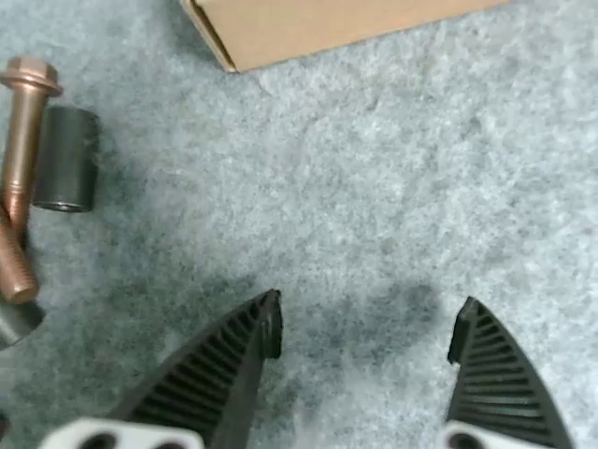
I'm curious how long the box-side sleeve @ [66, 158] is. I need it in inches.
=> 1.4
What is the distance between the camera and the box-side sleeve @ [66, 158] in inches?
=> 5.6
